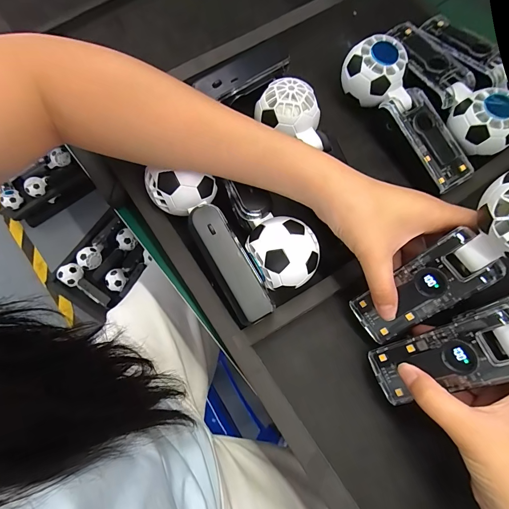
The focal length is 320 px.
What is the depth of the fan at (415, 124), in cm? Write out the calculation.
Opposite edges: (358, 42), (445, 192)
Actual size ≈ 17.9 cm
Size in pixels = √((445 − 358)² + (192 − 42)²) = 173 px
Depth = focal length × actual size ÷ size in pixels = 320 × 17.9 ÷ 173 = 33.1 cm
